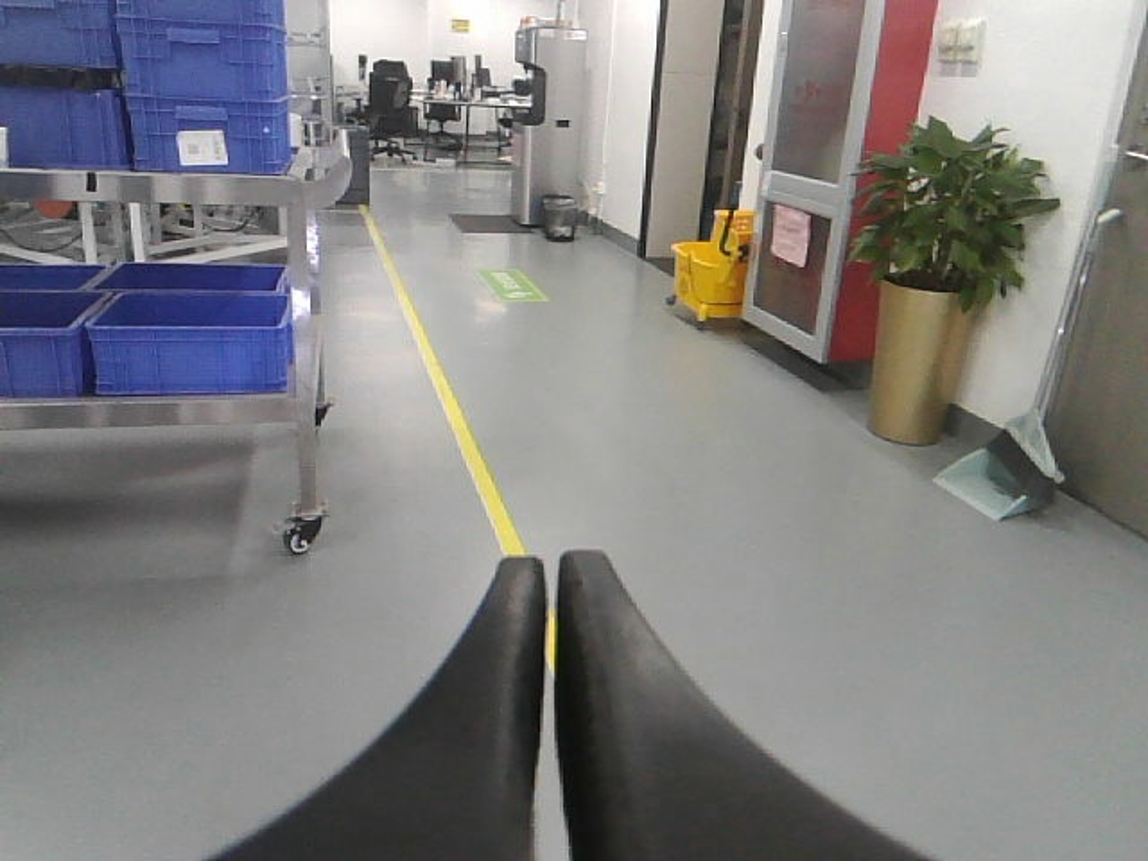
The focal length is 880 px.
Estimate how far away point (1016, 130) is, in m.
2.762
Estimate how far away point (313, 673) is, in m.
1.676
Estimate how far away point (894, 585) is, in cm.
210.6
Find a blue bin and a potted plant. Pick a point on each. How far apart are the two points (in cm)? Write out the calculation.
Blue bin: pixel (156, 341), depth ≈ 191.3 cm
Potted plant: pixel (951, 201), depth ≈ 269.3 cm
Gap in the image plane ≈ 209.6 cm
Depth gap = 269.3 - 191.3 = 78.0 cm
Total distance = √(gap in the image plane² + depth gap²) = √(209.6² + 78.0²) = 223.6 cm
